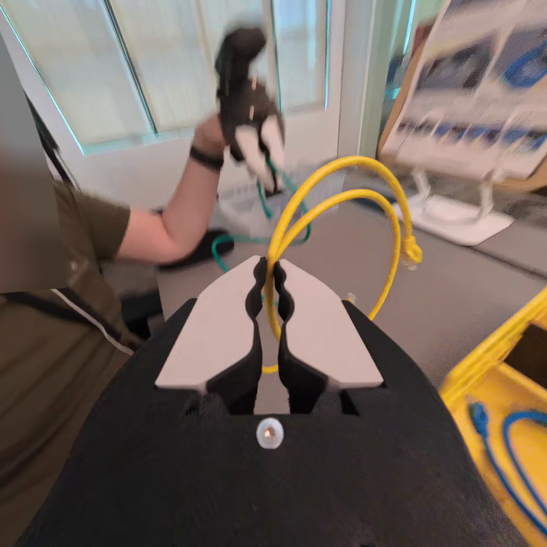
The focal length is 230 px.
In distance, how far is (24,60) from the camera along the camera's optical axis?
1.805 m

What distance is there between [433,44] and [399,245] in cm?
53.2

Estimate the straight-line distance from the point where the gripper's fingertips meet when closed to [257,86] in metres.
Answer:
0.318

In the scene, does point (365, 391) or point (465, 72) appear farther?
point (465, 72)

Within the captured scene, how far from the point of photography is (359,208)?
0.658 metres

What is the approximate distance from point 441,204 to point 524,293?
1.048 ft

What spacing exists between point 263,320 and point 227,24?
126.50 inches

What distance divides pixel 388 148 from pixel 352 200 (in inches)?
6.98

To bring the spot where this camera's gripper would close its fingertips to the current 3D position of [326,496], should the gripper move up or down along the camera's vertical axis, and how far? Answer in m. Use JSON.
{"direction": "down", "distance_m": 0.047}

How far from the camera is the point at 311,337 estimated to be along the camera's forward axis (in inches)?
3.09

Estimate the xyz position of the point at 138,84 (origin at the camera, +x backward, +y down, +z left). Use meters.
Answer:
(-2.188, -1.802, 1.286)

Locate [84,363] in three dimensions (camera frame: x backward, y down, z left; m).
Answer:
(-0.306, 0.120, 0.252)

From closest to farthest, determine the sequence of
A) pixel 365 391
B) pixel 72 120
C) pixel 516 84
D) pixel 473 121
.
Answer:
pixel 365 391 < pixel 516 84 < pixel 473 121 < pixel 72 120

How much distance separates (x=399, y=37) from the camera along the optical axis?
3193mm

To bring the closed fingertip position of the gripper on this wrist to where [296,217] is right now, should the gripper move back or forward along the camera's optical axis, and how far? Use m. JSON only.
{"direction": "forward", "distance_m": 0.421}

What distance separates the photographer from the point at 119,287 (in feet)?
5.671

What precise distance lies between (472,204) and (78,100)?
3.028m

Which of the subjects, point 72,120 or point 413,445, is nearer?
point 413,445

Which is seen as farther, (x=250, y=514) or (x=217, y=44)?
(x=217, y=44)

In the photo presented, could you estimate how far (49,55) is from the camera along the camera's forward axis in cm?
186.2

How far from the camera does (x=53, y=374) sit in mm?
268

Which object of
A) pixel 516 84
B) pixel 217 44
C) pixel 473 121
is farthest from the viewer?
pixel 217 44

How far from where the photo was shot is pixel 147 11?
1.995 metres

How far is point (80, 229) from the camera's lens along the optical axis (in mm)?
382

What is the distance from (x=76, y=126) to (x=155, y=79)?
0.864 m

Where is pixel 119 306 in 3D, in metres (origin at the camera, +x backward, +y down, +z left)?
(-0.442, 0.064, 0.297)

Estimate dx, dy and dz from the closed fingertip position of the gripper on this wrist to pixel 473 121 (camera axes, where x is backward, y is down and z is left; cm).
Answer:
(-26.6, -26.5, -35.9)
